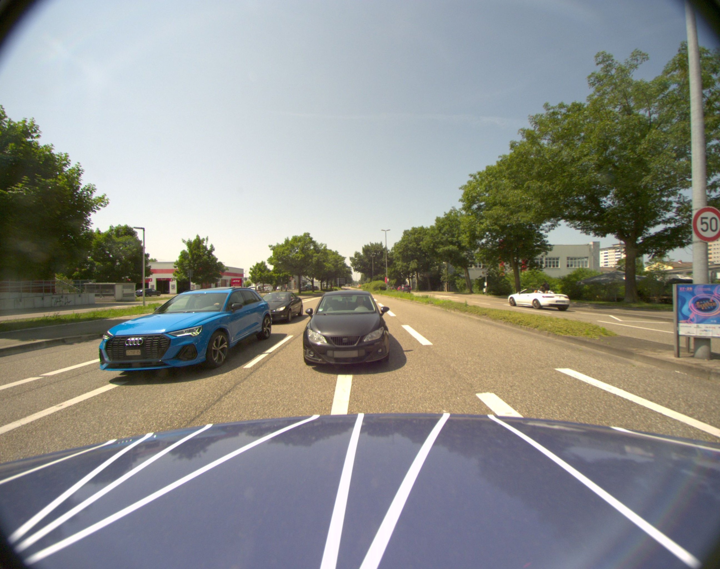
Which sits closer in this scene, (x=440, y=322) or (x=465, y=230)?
(x=440, y=322)

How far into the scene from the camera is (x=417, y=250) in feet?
196

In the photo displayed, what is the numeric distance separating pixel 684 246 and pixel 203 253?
4575 cm

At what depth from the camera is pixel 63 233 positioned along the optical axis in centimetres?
1028

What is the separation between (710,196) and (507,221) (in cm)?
1055

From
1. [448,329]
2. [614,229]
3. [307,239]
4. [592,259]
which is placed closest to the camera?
[448,329]

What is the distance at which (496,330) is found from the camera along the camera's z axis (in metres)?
8.56

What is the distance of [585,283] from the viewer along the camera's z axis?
974 inches

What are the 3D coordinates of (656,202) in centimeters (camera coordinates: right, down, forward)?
(1672, -480, 1434)

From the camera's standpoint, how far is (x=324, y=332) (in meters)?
4.62

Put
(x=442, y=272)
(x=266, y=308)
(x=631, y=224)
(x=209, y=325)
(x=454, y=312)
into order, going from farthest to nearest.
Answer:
(x=442, y=272) → (x=631, y=224) → (x=454, y=312) → (x=266, y=308) → (x=209, y=325)

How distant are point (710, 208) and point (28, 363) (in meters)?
25.3

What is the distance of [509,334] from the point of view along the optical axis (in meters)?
7.91

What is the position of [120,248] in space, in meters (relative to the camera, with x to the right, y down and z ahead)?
(-29.73, -4.74, 31.22)

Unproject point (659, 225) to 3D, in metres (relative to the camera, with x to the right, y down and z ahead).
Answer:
(17.87, -3.71, 15.16)

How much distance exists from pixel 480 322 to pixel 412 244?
50.3 metres

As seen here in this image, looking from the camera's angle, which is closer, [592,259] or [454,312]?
[454,312]

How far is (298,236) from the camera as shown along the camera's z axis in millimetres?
42565

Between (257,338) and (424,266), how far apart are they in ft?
191

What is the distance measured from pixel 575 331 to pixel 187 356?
29.1 ft

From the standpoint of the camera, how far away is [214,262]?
1360 inches

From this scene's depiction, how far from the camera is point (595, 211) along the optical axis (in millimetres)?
16774

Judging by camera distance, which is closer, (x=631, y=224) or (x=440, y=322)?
(x=440, y=322)
